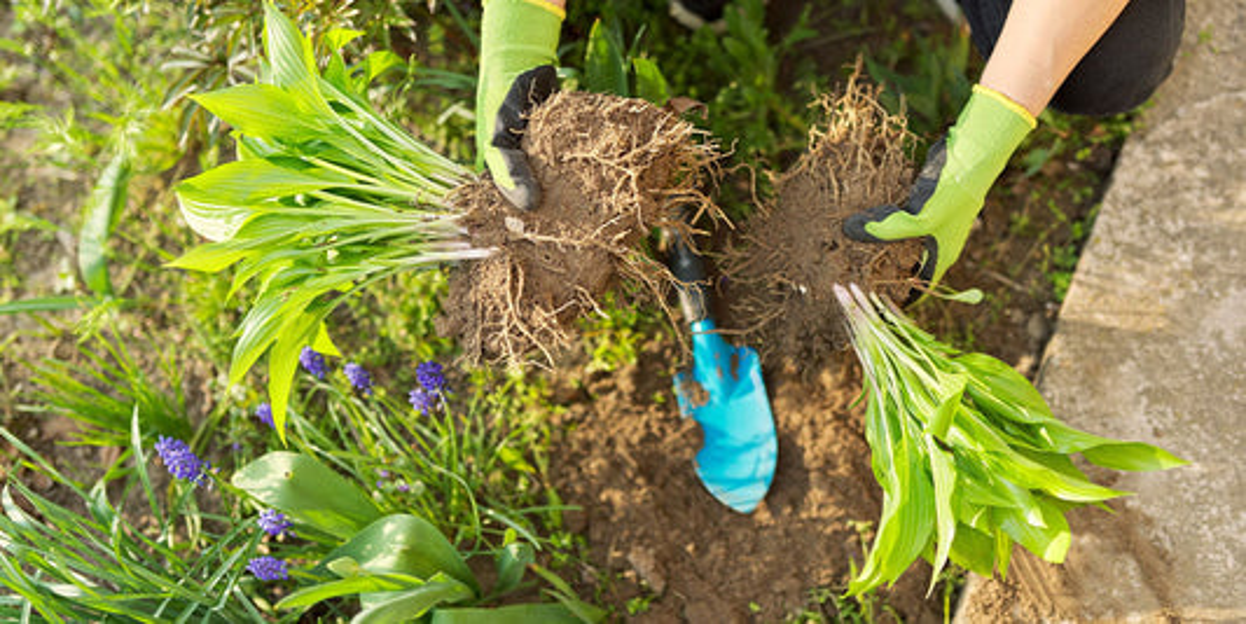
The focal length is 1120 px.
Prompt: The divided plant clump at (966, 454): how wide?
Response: 19.9 centimetres

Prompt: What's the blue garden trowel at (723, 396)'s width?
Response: 7.9 centimetres

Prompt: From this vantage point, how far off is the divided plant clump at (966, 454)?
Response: 82.6 centimetres

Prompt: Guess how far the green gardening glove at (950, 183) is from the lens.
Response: 85.7 centimetres

